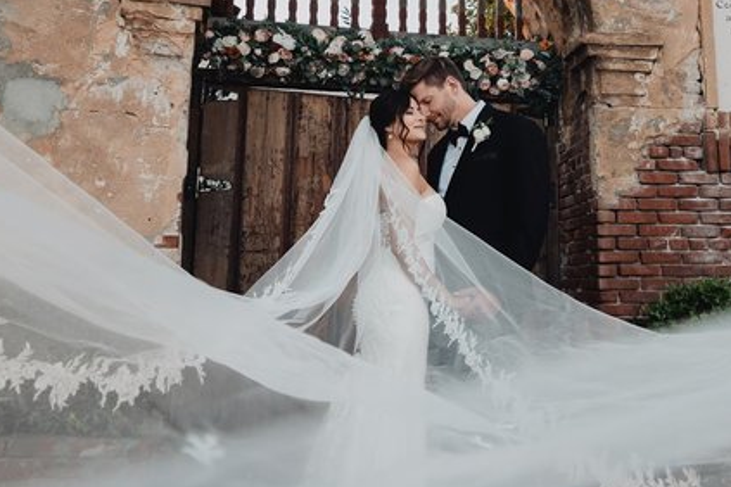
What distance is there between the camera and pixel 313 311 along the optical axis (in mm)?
3243

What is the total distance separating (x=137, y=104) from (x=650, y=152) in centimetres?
367

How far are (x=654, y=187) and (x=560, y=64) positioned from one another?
49.7 inches

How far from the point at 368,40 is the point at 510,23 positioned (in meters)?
1.90

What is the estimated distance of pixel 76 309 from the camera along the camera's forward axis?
2688 millimetres

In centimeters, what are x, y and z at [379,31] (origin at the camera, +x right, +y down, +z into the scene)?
(12, -178, 646)

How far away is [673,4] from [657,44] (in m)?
0.40

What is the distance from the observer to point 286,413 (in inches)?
127

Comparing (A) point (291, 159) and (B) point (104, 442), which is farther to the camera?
(A) point (291, 159)

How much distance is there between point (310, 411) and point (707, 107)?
4.16 meters

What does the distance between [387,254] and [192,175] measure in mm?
3007

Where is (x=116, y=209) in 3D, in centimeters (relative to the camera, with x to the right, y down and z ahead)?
(-158, -24, 517)

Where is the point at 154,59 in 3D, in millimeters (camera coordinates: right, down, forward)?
(-1411, -1257, 5295)

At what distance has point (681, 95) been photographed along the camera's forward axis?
229 inches

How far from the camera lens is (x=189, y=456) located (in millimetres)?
3171

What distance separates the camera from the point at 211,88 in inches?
240

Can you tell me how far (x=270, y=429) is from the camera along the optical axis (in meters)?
3.24

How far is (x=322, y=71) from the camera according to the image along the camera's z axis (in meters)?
5.91

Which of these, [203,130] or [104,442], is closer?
[104,442]

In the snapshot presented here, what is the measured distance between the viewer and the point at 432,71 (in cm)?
338
